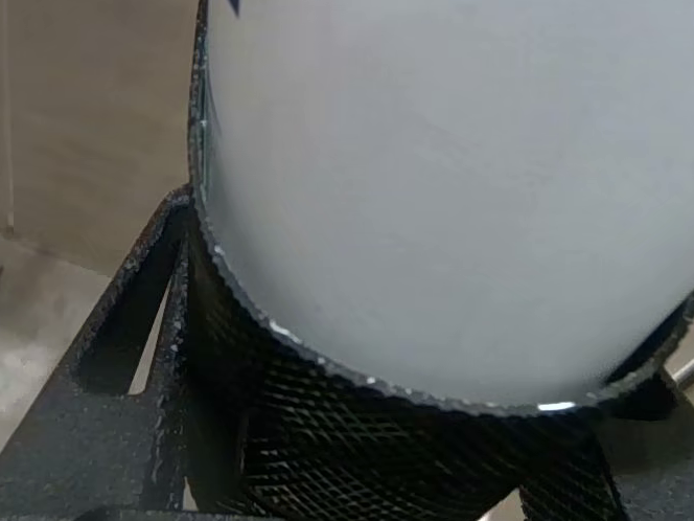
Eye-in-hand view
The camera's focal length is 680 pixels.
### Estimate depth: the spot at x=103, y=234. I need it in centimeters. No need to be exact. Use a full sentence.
The z-distance from the camera to the spot at x=103, y=234 is 41 centimeters.

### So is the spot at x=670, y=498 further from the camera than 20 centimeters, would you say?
No.

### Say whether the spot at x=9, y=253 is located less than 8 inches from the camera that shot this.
No.

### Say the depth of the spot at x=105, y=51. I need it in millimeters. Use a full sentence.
The camera is separated from the spot at x=105, y=51 by 317 millimeters.

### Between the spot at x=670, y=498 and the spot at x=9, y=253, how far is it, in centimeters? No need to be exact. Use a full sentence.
The distance separating the spot at x=9, y=253 and the spot at x=670, y=498 is roughly 44 centimeters.

